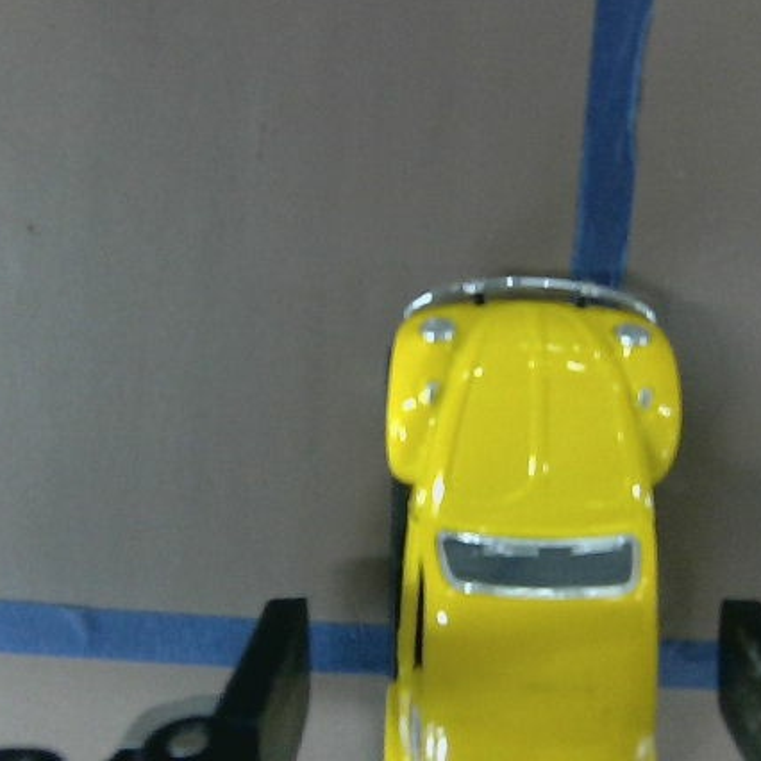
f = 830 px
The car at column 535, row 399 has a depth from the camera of 5.0 inches.
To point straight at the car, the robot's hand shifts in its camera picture up.
